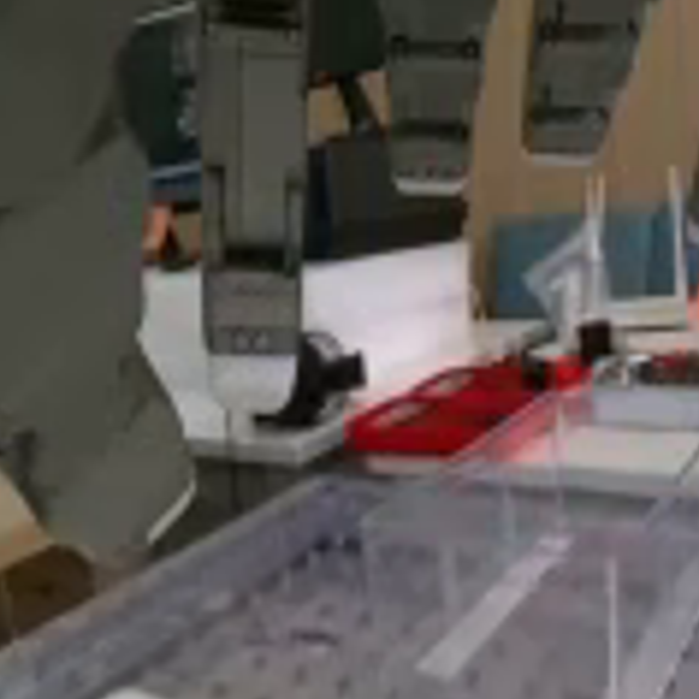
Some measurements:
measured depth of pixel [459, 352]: 1.42 meters.
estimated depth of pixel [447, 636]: 0.34 meters.
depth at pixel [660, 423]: 0.43 meters.
